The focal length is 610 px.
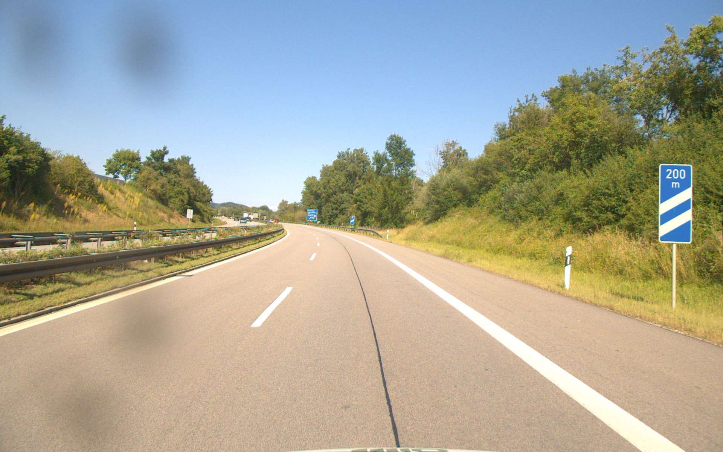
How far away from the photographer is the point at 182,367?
6603 millimetres

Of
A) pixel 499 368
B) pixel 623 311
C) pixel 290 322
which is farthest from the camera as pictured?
pixel 623 311

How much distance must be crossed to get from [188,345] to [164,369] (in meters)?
1.23

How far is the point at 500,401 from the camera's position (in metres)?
5.32

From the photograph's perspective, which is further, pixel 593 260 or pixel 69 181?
pixel 69 181

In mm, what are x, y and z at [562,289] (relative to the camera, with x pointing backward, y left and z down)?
(-14439, -4624, 1518)

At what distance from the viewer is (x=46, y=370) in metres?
6.48

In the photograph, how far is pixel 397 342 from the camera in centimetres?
803

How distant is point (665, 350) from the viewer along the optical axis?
748 cm

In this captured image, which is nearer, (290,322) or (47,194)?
(290,322)

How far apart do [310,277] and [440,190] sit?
46.4 metres

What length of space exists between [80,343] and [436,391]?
4.89m

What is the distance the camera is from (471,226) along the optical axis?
154ft

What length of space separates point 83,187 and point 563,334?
65387 mm

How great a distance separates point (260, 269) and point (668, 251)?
12572mm

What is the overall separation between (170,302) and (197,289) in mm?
2470

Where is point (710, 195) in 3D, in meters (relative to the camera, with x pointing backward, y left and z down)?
(-17.55, -9.89, -0.73)

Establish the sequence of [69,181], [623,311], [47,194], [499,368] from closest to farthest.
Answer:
[499,368]
[623,311]
[47,194]
[69,181]

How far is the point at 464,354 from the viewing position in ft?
24.0

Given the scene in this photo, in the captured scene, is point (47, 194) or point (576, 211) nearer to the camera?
point (576, 211)

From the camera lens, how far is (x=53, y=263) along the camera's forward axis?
11.8m

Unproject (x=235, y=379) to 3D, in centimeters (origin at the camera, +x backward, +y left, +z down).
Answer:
(-606, 132, 149)

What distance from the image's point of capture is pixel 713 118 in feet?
86.3
